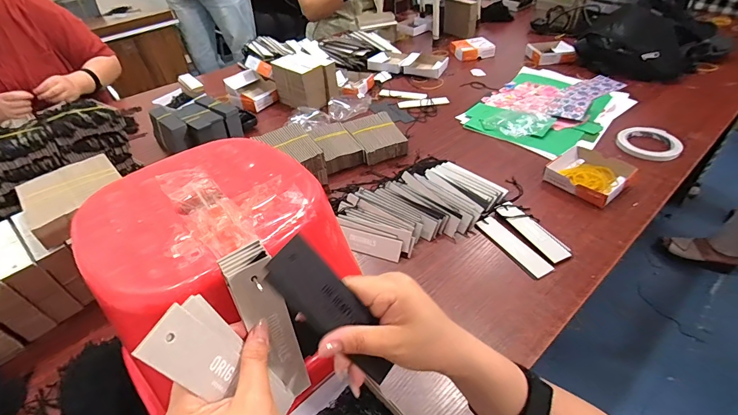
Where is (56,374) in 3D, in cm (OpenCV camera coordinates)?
(-37.6, 20.1, 43.8)

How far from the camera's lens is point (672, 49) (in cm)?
93.5

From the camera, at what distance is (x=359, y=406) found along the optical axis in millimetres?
385

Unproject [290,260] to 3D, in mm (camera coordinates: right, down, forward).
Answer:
(-49, 33, 226)

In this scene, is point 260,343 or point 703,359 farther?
point 703,359

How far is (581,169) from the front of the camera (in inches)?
25.95

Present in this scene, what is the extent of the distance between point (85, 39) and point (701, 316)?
2.259 meters

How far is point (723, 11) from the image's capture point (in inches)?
52.01

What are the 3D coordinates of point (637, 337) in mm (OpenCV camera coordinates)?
(859, 416, 1169)

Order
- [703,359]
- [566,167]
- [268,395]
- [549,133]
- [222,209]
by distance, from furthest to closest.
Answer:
1. [703,359]
2. [549,133]
3. [566,167]
4. [222,209]
5. [268,395]

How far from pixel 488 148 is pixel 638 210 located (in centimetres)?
28.1

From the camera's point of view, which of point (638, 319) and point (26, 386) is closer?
point (26, 386)

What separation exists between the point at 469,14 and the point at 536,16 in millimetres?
272

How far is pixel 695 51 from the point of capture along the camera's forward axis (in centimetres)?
98.0

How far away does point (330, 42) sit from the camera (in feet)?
3.671

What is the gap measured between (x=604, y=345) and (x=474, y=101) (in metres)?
0.879

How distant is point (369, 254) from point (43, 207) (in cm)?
42.3

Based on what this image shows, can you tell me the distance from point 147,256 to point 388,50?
3.592ft

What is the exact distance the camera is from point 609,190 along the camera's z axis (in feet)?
2.054

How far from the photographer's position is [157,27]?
5.448 ft

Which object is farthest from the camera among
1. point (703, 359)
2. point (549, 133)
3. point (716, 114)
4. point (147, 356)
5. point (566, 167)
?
point (703, 359)

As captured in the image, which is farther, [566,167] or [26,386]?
[566,167]

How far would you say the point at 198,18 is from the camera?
179.1 cm
